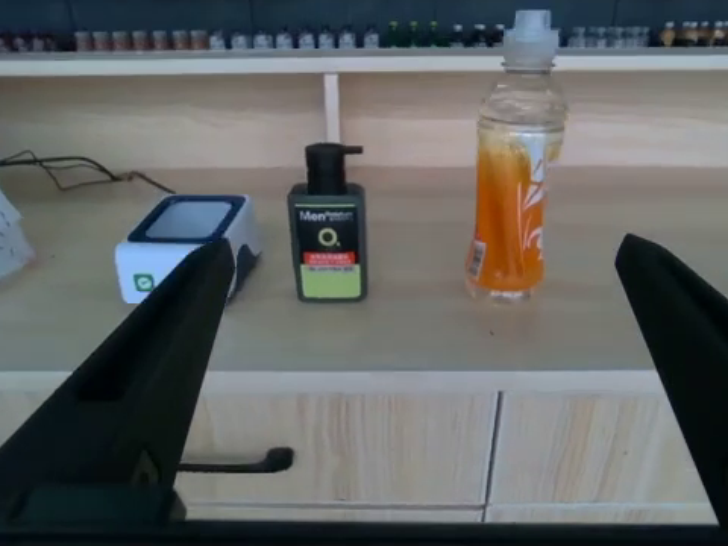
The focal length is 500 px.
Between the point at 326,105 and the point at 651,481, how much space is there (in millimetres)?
532

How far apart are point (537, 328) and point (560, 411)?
0.233ft

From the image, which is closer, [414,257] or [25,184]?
[414,257]

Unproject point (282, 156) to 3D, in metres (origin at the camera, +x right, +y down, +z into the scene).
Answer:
(-0.124, -0.180, 0.780)

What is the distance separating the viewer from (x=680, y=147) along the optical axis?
0.71 meters

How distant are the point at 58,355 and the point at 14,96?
0.56 m

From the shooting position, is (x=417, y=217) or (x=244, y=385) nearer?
(x=244, y=385)

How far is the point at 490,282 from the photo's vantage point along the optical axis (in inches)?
15.52

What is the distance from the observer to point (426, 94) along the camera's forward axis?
0.70 metres

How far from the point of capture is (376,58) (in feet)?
2.00

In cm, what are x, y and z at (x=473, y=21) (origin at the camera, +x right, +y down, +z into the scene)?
(45.7, -104.2, 203.3)

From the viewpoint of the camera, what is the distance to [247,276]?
493 mm

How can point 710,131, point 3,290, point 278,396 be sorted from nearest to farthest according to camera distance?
point 278,396 → point 3,290 → point 710,131

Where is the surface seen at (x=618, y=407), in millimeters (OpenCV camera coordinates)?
(176, 93, 334)

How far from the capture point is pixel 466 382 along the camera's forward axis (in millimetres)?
341

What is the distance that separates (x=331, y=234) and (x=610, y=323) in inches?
9.30

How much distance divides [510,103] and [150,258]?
31.0 centimetres

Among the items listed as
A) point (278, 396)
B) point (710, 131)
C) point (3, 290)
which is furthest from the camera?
point (710, 131)

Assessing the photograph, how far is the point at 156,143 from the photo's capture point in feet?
2.58

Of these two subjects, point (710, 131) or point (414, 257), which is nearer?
point (414, 257)

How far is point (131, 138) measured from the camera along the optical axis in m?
0.78

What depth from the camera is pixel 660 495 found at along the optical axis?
371 mm

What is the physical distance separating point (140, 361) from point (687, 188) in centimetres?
73.9
